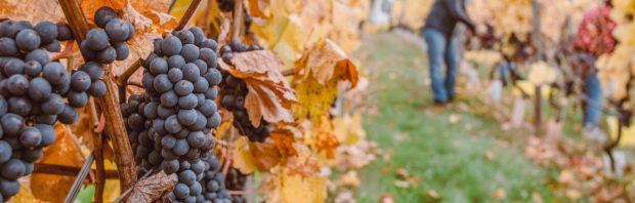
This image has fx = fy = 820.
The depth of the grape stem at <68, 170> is 620 millimeters.
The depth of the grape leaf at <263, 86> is 671 millimeters.
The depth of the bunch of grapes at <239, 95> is 688 millimeters.
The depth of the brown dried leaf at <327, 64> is 778 millimeters.
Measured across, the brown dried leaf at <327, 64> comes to 54 millimeters.
